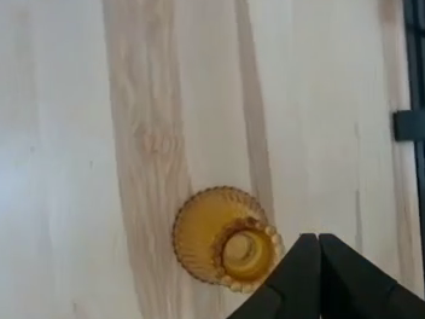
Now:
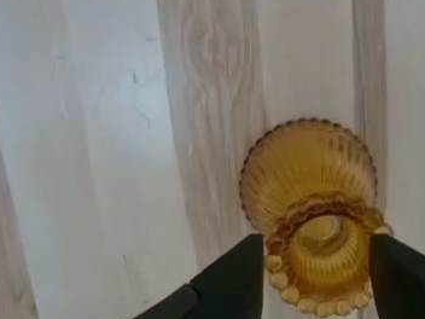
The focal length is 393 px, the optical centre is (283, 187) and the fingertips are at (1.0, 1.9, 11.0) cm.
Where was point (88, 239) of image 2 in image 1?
[42, 292]
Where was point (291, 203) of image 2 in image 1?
[215, 235]
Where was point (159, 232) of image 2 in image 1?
[106, 281]
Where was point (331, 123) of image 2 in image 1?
[236, 189]
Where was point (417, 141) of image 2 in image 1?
[292, 203]
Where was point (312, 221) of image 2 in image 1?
[230, 241]
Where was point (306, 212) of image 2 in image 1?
[224, 236]
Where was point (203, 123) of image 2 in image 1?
[144, 195]
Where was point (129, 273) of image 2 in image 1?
[79, 316]
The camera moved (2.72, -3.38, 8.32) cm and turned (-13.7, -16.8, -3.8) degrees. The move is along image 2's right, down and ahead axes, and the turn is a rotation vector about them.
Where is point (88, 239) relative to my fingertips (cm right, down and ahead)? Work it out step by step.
In image 1: (42, 292)
Lens distortion: small
Corrected for the turn = (42, 292) rotated by (13.7, 16.8, 3.8) degrees = (182, 178)
Disparity in x = 182 - 88 = 94 px
Pixels from centre = 182 - 283 = -101 px
Depth = (focal length × move right - pixels from centre × move ahead) / disparity = (393 × 2.72 - (-101) × 8.32) / 94 = (1068.96 - (-840.32)) / 94 = 1909.28 / 94 = 20.3 cm
Right of the camera = (x - centre x) × depth / focal length = (88 - 283) × 20.3 / 393 = -10.1 cm
Down from the camera = (y - centre y) × depth / focal length = (239 - 187) × 20.3 / 393 = 2.7 cm
From the fingertips = (right, down, depth) - fingertips = (-10.1, 2.7, 20.3) - (1.0, 1.9, 11.0) = (-11.1, 0.8, 9.3) cm
If I closed now, would that point be between the fingertips? no
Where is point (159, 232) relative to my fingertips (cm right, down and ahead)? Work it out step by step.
In image 1: (106, 281)
Lens distortion: small
Corrected for the turn = (106, 281) rotated by (13.7, 16.8, 3.8) degrees = (232, 174)
Disparity in x = 232 - 159 = 73 px
Pixels from centre = 232 - 283 = -51 px
Depth = (focal length × move right - pixels from centre × move ahead) / disparity = (393 × 2.72 - (-51) × 8.32) / 73 = (1068.96 - (-424.32)) / 73 = 1493.28 / 73 = 20.5 cm
Right of the camera = (x - centre x) × depth / focal length = (159 - 283) × 20.5 / 393 = -6.5 cm
Down from the camera = (y - centre y) × depth / focal length = (232 - 187) × 20.5 / 393 = 2.3 cm
From the fingertips = (right, down, depth) - fingertips = (-6.5, 2.3, 20.5) - (1.0, 1.9, 11.0) = (-7.5, 0.4, 9.5) cm
If I closed now, would that point be between the fingertips? no
